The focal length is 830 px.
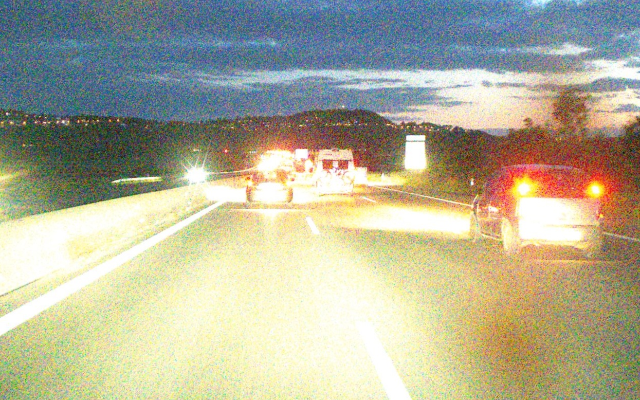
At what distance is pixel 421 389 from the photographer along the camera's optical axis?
19.6 ft

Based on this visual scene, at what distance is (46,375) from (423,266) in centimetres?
822

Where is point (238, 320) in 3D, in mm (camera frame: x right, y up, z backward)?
(-845, -1188, -8615)

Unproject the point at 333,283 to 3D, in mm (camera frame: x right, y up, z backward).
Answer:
(178, -1083, -11471)

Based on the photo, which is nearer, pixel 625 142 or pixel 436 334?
pixel 436 334

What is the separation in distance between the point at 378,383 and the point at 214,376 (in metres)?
1.21

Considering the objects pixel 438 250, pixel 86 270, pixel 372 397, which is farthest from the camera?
pixel 438 250

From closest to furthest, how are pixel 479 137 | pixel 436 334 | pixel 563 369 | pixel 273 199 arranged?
pixel 563 369
pixel 436 334
pixel 273 199
pixel 479 137

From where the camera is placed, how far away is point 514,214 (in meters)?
14.8

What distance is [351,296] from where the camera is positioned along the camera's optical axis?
10257 mm

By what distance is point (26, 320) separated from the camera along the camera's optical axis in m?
8.36

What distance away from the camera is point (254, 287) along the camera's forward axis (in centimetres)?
1089

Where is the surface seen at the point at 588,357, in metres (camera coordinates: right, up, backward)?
(2.22, -1.24, -7.01)

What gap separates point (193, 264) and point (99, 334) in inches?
219

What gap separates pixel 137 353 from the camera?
22.8 ft

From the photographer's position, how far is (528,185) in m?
14.4

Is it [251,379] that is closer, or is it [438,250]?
[251,379]

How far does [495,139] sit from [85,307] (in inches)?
2405

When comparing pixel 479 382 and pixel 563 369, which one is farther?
pixel 563 369

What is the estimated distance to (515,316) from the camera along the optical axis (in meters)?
9.02

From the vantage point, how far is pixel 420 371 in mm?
6483

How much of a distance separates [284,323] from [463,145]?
73124 millimetres

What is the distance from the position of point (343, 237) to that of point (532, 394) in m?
13.2
